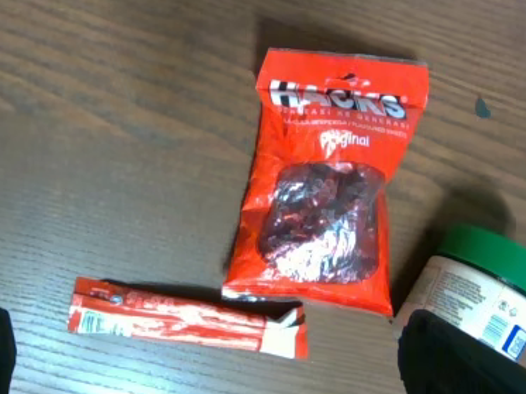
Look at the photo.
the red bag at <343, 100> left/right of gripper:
Right
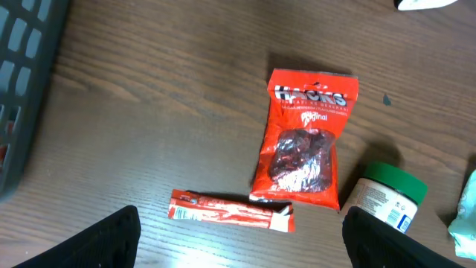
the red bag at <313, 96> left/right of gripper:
Right
